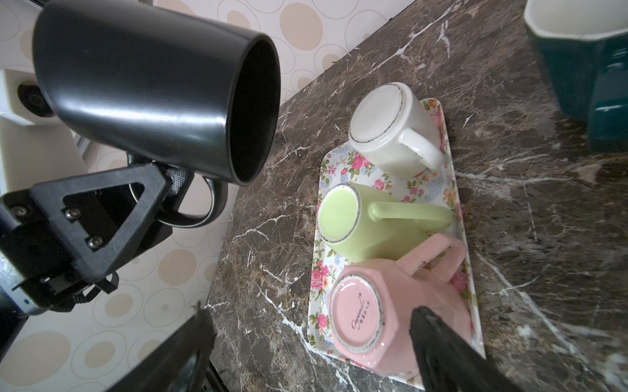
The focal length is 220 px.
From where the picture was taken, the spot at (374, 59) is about 0.426 m away.
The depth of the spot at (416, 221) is 0.216 m.
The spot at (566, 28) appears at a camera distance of 0.122 m.
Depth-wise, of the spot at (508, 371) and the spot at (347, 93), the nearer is the spot at (508, 371).
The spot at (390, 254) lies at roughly 0.209 m from the camera.
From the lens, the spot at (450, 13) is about 0.322 m away.
